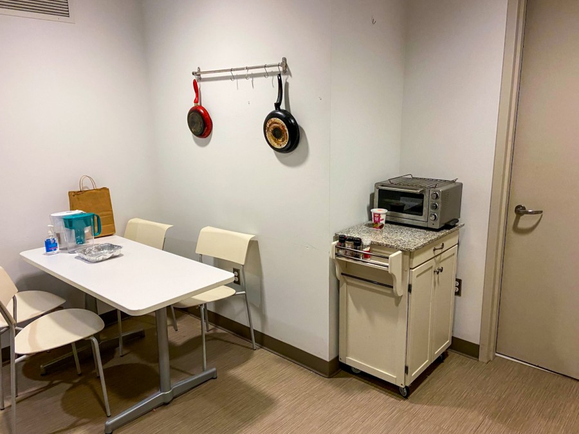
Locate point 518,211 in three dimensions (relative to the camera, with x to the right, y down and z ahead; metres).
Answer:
(1.36, -0.03, 2.47)

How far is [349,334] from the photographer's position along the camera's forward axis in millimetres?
2451

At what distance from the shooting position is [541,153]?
235 centimetres

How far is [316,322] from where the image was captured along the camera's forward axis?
2520 millimetres

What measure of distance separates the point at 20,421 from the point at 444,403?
2.27 metres

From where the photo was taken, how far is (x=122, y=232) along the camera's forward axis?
130 inches

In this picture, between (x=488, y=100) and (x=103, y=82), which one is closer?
(x=488, y=100)

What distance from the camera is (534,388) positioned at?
7.77 feet

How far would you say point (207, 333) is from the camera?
123 inches

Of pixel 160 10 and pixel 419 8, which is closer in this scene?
pixel 419 8

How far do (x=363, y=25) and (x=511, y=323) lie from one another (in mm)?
2028

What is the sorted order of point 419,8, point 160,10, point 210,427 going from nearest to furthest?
point 210,427 → point 419,8 → point 160,10

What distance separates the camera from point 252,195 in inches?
107

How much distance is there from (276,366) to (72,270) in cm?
135

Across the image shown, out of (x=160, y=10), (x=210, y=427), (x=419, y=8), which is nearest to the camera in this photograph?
(x=210, y=427)

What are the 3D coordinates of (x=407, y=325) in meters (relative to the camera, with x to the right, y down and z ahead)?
(0.62, 0.57, 2.19)

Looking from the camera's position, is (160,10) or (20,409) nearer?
(20,409)

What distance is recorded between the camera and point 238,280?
9.75 feet

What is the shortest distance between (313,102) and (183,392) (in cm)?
181

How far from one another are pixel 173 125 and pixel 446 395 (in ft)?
8.55

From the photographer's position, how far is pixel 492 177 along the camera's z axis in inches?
96.1

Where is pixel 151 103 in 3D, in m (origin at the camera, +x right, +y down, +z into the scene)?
(-1.11, -0.92, 3.34)

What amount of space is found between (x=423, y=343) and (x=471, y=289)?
558 millimetres
